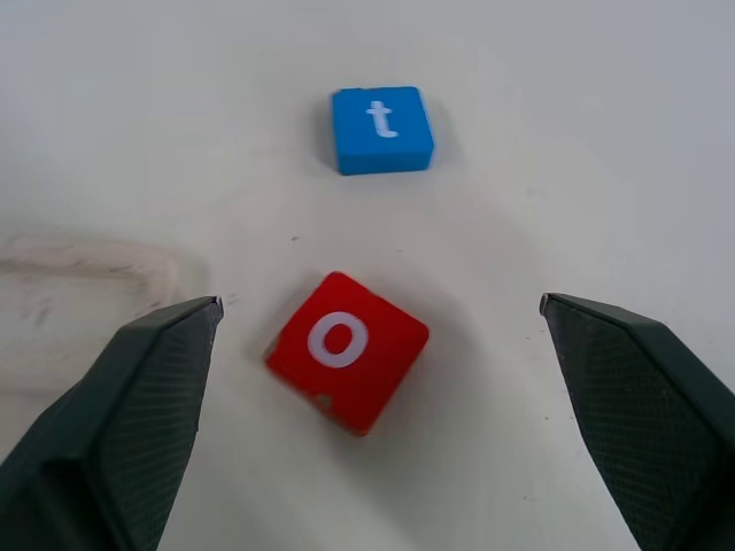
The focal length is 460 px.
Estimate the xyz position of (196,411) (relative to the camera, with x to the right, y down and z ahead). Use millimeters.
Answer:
(-32, 26, 87)

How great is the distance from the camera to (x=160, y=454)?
70 mm

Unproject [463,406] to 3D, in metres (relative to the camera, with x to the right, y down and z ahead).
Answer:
(0.027, 0.035, 0.121)

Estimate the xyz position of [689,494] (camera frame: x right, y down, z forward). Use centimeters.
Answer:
(4.4, 3.0, 6.0)

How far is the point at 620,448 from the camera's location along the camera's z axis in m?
0.074

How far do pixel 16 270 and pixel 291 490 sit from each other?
0.099 metres

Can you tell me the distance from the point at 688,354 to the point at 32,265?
0.157 m

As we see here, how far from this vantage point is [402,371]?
12.0 cm

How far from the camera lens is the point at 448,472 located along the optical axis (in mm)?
115

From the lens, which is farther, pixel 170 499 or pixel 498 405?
pixel 498 405

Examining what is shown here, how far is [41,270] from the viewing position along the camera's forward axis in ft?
0.418

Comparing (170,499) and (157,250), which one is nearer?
(170,499)

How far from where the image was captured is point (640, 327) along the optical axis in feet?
0.245

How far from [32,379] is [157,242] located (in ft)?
0.159

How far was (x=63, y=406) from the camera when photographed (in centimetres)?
6.1

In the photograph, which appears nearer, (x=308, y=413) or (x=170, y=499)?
(x=170, y=499)

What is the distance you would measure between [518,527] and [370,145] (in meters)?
0.118

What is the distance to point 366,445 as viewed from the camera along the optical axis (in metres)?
0.117

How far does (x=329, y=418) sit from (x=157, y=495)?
5.4cm

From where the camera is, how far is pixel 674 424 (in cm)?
6.3

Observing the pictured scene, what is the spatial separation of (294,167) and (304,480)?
10.0 cm
